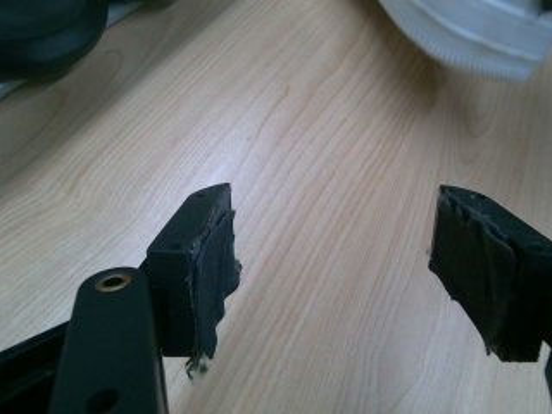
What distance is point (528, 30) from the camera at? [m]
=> Somewhere near 0.194 m.
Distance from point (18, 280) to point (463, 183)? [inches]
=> I get 9.9 in.
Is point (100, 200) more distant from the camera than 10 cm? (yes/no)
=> Yes
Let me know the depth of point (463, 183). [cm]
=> Its depth is about 24.4 cm.
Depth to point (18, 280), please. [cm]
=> The camera is 16.0 cm from point (18, 280).
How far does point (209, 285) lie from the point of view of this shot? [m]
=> It's about 0.082 m away.
